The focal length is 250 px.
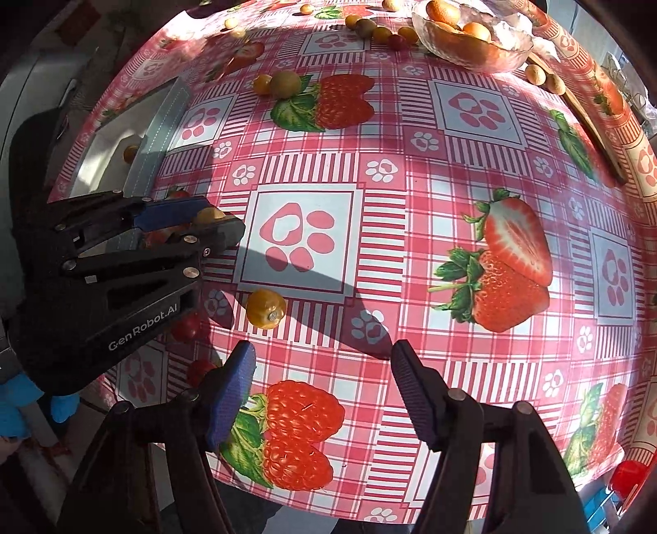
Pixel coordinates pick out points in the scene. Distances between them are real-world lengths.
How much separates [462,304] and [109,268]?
6.68 inches

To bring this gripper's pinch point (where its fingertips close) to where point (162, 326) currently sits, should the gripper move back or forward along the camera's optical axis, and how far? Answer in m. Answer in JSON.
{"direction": "back", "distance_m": 0.051}

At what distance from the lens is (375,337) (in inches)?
5.12

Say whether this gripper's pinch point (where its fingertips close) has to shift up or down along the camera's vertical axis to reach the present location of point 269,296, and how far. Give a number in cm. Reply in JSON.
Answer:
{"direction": "up", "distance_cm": 2.8}

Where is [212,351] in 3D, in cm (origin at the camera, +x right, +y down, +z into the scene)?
(-7.2, 4.7, 15.0)

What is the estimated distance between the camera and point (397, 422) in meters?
0.12

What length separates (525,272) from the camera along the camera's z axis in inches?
4.52

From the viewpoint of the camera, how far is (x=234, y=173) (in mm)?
171

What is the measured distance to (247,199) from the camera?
0.538ft

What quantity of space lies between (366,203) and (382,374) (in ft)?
0.32

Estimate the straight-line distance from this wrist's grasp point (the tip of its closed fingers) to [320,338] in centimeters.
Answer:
0.9

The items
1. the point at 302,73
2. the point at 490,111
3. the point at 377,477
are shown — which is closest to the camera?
the point at 377,477

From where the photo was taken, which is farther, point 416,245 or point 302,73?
point 302,73

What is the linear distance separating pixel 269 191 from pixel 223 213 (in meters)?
0.04

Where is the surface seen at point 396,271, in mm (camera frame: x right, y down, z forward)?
(40, -5, 134)

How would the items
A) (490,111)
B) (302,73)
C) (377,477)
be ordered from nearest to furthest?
(377,477) < (490,111) < (302,73)

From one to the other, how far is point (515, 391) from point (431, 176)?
0.14 meters

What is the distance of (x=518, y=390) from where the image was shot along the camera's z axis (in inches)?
4.10

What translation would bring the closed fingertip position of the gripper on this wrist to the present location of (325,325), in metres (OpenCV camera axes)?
(0.000, -0.012, 0.009)

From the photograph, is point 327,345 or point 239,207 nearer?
point 327,345

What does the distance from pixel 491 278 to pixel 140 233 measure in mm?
275

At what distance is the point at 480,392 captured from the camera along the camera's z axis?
11.1cm

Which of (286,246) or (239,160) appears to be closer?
(286,246)

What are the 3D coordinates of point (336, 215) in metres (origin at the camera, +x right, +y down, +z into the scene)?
(0.008, -0.038, 0.147)

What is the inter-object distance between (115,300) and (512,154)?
0.24m

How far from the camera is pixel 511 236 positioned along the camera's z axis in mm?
120

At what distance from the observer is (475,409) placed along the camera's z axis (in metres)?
0.06
